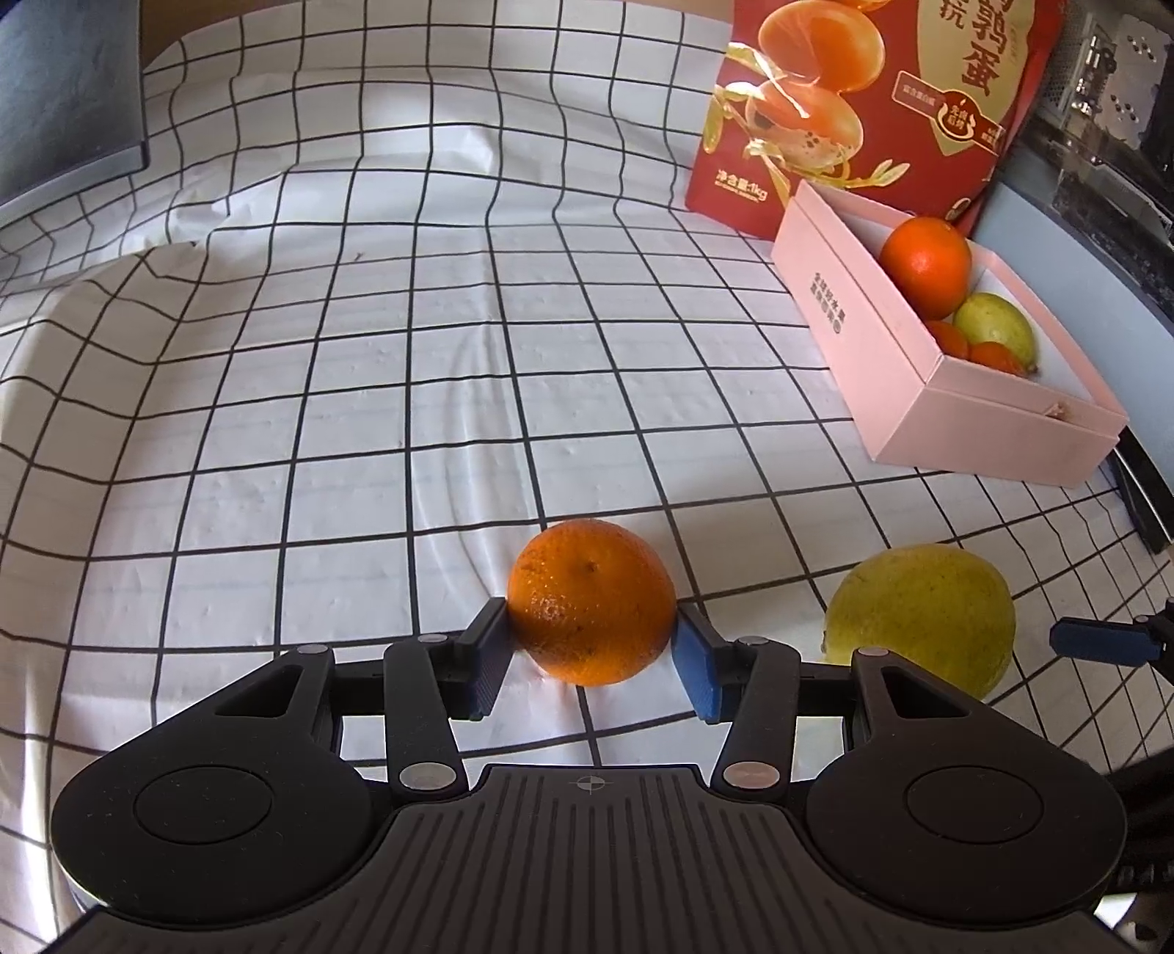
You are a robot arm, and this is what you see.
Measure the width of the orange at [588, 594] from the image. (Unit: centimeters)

4.1

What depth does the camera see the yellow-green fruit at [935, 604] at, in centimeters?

13.8

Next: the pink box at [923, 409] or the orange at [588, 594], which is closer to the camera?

orange

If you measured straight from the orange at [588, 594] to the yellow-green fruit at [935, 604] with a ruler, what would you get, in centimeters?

10.5

